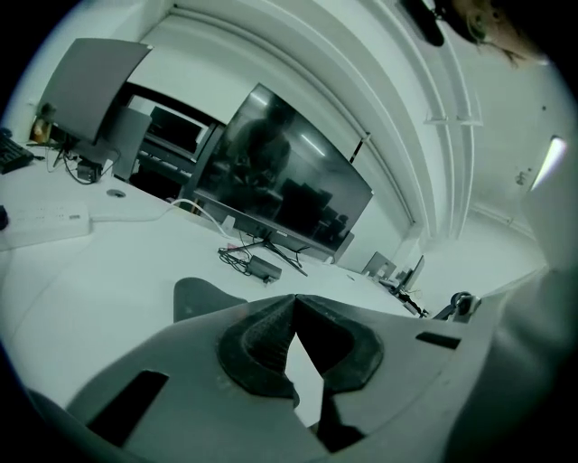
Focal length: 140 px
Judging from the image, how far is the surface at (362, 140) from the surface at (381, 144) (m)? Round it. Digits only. 0.17
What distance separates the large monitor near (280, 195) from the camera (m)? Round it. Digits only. 0.41
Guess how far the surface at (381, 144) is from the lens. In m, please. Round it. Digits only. 0.88
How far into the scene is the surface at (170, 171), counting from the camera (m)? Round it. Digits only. 0.65
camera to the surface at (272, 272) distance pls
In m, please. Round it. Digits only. 0.33
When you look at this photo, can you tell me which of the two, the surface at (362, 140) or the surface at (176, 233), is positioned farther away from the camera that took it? surface at (362, 140)
